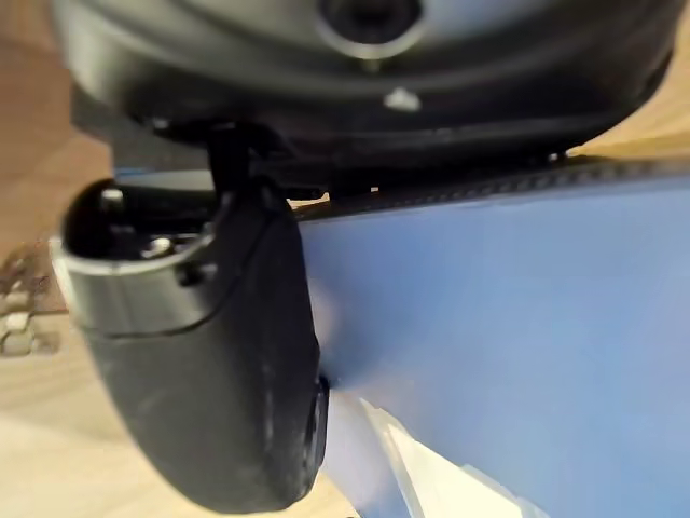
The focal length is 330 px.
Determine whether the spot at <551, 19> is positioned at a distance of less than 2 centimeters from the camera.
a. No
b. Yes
a
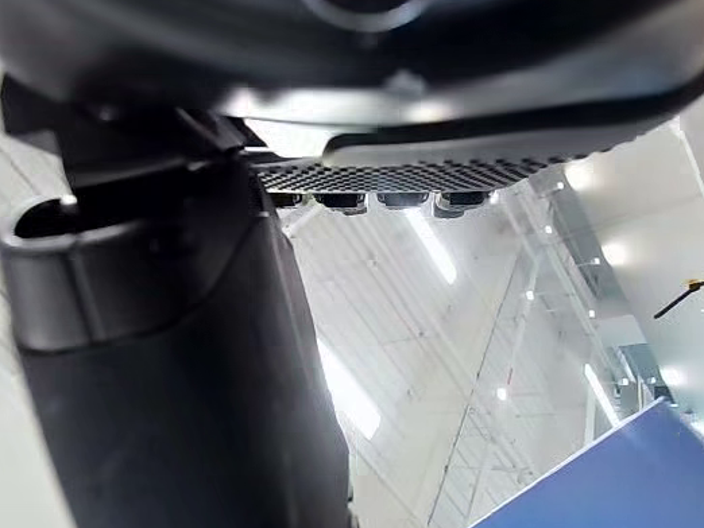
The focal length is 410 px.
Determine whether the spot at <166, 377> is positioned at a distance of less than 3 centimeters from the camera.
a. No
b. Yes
a
